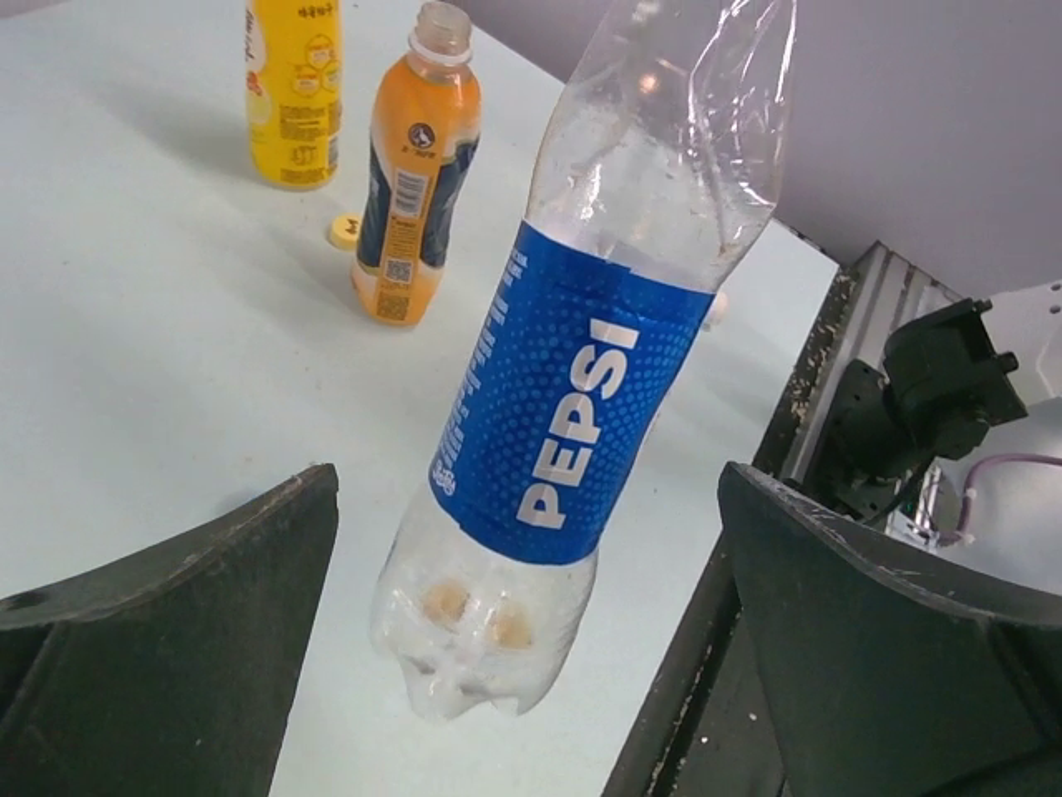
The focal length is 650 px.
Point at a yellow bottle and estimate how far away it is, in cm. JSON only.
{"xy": [425, 112], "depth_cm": 33.6}
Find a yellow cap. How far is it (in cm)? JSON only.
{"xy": [344, 231], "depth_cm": 49.8}
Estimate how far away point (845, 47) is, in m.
0.621
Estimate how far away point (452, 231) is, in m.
0.544
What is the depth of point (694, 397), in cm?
52.6
